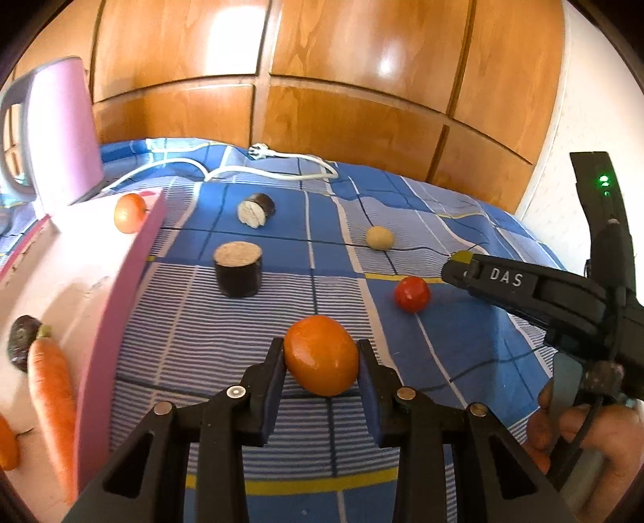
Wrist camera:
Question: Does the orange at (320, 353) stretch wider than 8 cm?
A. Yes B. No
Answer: B. No

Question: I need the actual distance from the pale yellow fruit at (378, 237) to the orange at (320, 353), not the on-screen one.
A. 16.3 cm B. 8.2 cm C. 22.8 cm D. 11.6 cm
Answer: A. 16.3 cm

